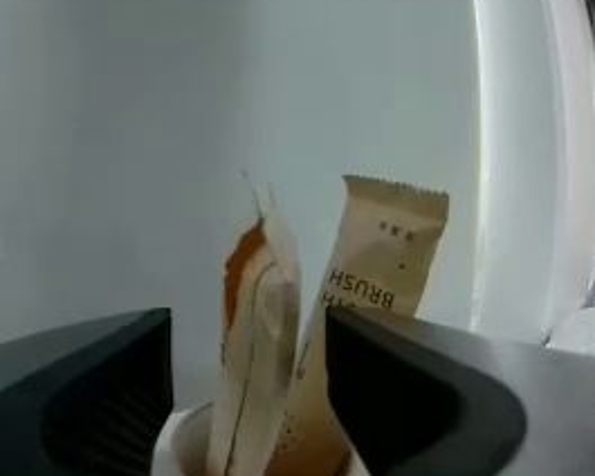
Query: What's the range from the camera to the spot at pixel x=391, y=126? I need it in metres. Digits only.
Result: 0.563
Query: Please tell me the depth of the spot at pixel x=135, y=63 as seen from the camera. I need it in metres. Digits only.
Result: 0.279
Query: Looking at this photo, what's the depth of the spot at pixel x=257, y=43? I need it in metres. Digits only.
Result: 0.365
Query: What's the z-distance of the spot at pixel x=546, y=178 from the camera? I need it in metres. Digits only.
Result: 0.848
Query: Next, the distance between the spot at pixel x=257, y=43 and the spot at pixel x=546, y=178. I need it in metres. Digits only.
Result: 0.890
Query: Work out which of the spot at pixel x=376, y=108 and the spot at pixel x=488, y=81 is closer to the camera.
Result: spot at pixel x=376, y=108
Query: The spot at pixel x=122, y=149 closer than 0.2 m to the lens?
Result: no
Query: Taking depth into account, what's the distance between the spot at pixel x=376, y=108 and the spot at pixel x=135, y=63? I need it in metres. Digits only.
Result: 0.388
